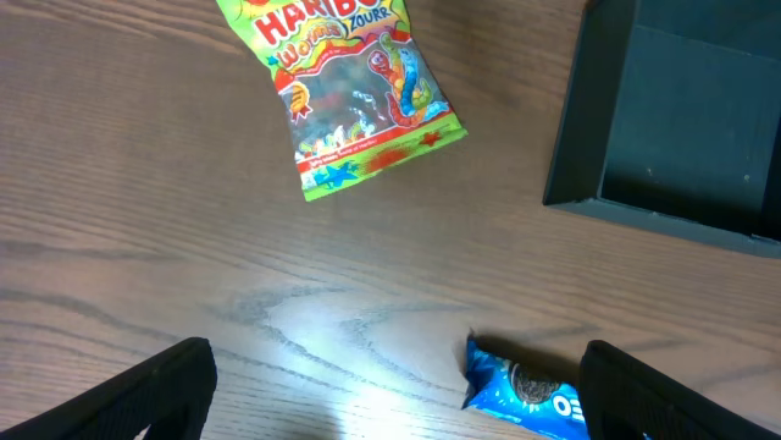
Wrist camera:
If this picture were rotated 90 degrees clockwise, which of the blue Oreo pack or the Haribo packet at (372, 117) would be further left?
the blue Oreo pack

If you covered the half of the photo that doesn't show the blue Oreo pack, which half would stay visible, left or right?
right

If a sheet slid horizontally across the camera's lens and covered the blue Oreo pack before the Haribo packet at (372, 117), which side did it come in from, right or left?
right

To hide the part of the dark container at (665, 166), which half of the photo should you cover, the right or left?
right

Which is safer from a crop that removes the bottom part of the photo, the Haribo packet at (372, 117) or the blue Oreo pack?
the Haribo packet

